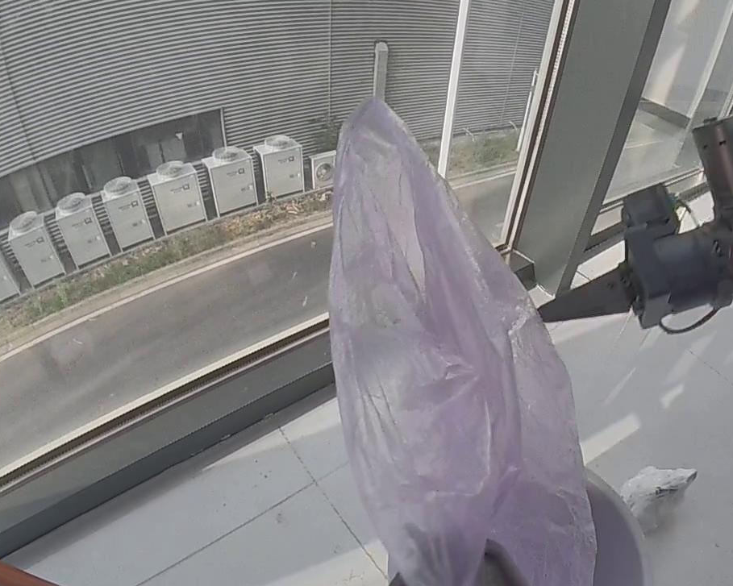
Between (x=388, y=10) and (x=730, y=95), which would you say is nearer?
(x=388, y=10)

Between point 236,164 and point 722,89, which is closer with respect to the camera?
point 236,164

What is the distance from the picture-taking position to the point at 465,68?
0.595 metres

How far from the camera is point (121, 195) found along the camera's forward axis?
0.437 m

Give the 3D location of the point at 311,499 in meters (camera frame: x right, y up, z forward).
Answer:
(-0.084, -0.286, 0.552)

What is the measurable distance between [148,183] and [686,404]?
3.088 ft

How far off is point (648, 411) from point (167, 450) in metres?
0.811

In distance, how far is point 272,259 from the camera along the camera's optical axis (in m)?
0.601

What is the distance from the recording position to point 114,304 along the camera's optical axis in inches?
19.54

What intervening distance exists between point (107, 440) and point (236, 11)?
0.579 meters

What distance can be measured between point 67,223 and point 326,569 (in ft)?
1.663

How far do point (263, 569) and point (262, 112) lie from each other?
561 millimetres

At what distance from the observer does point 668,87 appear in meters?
0.952

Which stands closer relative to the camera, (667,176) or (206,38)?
(206,38)

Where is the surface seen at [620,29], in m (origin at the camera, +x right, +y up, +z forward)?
(0.396, 0.449, 0.550)

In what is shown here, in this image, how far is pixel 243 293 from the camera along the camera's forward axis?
60.6cm

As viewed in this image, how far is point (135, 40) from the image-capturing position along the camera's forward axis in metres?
0.361

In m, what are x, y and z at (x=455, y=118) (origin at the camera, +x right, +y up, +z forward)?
(0.135, 0.283, 0.642)

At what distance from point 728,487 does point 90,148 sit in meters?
1.025

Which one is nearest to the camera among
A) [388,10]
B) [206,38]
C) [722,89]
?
[206,38]

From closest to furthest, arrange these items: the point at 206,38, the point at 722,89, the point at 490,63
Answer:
the point at 206,38
the point at 490,63
the point at 722,89

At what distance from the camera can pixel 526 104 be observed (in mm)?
711

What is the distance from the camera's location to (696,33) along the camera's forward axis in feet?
2.862
